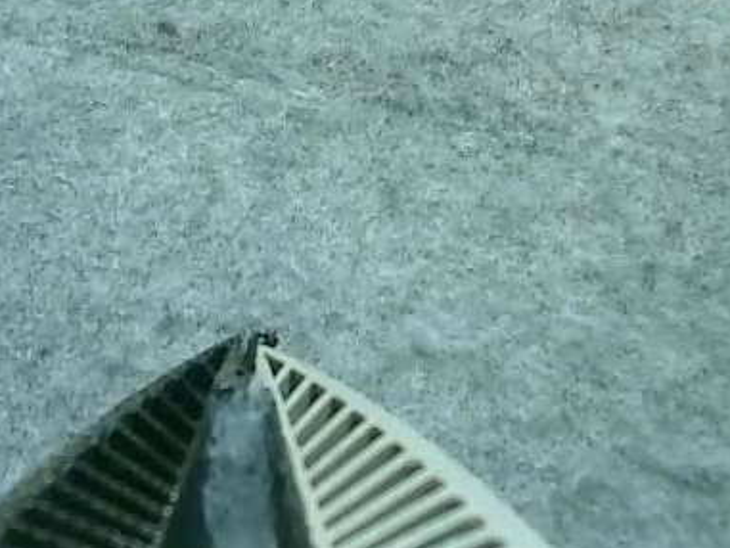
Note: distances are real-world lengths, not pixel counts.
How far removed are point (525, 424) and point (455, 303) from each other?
2.8 centimetres

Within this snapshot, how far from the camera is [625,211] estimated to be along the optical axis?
0.19m

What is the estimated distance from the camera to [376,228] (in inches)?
7.42

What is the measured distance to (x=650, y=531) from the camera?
162 millimetres

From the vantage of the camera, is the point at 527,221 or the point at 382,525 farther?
the point at 527,221

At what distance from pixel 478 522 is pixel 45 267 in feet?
0.44

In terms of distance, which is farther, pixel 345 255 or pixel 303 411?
pixel 345 255

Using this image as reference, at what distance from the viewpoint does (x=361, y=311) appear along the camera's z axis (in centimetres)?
18.0

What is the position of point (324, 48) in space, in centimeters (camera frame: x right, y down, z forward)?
(-1.0, -5.6, 21.0)

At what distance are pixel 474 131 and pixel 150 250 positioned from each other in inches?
3.07

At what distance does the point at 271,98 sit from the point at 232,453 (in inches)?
4.60

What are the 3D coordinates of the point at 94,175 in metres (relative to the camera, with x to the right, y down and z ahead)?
(-0.063, -0.023, 0.198)

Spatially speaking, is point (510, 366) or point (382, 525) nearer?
point (382, 525)

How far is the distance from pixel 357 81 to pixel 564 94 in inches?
1.88

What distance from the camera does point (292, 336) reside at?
0.18m

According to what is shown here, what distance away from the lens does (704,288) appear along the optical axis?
7.11 inches

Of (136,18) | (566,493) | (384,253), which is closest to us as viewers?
(566,493)

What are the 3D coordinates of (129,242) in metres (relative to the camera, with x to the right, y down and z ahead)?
(-0.053, -0.007, 0.190)

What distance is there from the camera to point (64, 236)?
191 millimetres

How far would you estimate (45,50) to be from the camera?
215 mm

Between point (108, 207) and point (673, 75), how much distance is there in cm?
13.3

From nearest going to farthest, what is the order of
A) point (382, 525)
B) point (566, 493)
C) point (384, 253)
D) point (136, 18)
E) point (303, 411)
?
1. point (382, 525)
2. point (303, 411)
3. point (566, 493)
4. point (384, 253)
5. point (136, 18)

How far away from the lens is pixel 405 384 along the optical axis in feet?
0.57
